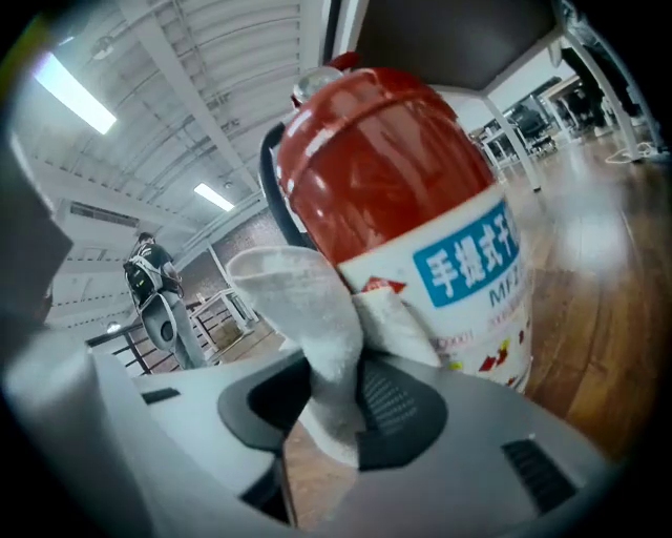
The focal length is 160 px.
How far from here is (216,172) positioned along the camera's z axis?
2467 millimetres

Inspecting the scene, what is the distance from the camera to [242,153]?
2.470 meters

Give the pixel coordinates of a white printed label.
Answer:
[410, 265]

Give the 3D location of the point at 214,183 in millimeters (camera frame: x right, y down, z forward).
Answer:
(-2556, -1769, 2672)

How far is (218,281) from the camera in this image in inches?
148.17

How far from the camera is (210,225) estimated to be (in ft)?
10.799

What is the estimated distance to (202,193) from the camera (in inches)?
83.32

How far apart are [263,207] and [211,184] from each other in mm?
1493

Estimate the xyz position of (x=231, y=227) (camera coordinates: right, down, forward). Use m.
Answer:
(-2.807, -1.059, 3.807)

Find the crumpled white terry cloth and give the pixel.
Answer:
[314, 326]

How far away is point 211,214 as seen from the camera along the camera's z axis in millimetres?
3485

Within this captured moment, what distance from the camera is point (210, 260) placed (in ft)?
12.245

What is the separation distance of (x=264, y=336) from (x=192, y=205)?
3489 millimetres

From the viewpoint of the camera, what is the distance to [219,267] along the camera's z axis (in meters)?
3.740
